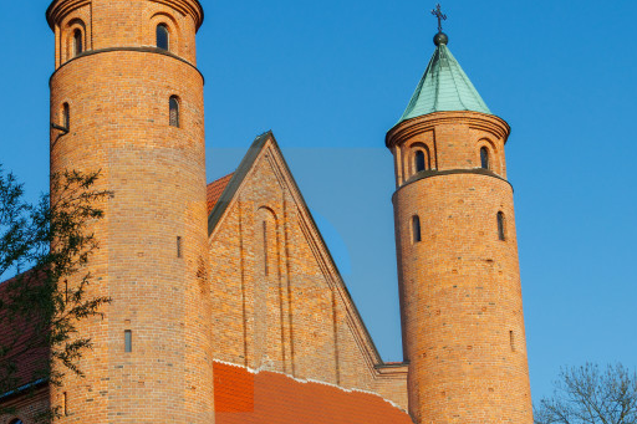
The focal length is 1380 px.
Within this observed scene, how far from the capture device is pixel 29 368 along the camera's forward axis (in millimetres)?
29839

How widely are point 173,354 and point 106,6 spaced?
7379 millimetres

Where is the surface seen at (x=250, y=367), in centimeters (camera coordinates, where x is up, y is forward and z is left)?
(-351, 3097, 153)

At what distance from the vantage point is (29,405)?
2838 centimetres

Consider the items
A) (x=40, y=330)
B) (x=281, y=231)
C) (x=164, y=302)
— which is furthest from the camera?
(x=281, y=231)

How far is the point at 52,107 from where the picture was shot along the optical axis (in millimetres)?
28016

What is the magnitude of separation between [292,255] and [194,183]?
20.6 feet

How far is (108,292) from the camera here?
25.6m

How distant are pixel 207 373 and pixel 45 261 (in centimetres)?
1129

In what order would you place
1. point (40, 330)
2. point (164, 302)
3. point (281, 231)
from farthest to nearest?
point (281, 231)
point (164, 302)
point (40, 330)

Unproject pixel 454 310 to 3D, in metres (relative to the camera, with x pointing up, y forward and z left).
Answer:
(-2.41, 33.86, -3.33)

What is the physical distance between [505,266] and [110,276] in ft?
40.7

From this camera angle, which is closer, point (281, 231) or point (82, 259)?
point (82, 259)

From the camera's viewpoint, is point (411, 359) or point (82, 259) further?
point (411, 359)

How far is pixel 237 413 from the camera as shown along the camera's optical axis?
2842 cm

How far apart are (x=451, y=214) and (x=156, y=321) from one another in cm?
1127

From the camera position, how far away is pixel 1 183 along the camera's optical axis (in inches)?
597

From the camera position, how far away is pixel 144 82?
27271 millimetres

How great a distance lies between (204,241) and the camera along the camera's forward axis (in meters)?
27.8

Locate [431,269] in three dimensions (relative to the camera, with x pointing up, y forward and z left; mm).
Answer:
(-1429, 34454, -2797)

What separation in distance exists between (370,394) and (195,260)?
8.23 metres

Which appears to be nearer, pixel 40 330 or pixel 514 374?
pixel 40 330

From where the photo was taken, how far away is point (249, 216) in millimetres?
32685
